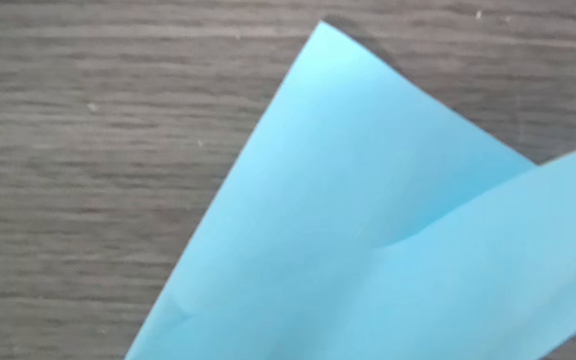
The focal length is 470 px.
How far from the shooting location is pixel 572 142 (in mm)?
87

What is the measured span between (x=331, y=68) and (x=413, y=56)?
17mm

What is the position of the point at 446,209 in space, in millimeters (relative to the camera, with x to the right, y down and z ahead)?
(31, 5, 88)

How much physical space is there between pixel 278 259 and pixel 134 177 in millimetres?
33

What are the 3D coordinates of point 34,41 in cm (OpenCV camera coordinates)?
(-5.0, -2.6, 10.0)

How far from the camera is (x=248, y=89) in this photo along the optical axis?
0.311 ft

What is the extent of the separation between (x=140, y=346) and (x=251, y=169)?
0.134 feet

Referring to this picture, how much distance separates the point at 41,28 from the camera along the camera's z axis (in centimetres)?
9.9

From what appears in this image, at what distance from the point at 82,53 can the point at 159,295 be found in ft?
0.158

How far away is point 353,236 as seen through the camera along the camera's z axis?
0.091 m

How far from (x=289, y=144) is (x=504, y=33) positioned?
0.156 feet

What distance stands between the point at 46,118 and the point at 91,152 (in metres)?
0.011

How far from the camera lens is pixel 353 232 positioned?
3.58 inches

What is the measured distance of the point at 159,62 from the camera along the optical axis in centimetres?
9.7

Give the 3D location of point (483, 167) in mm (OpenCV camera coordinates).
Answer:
(39, -2, 88)

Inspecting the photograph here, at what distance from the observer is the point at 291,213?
0.093m

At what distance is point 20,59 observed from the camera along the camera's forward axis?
0.100 meters

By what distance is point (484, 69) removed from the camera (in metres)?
0.088
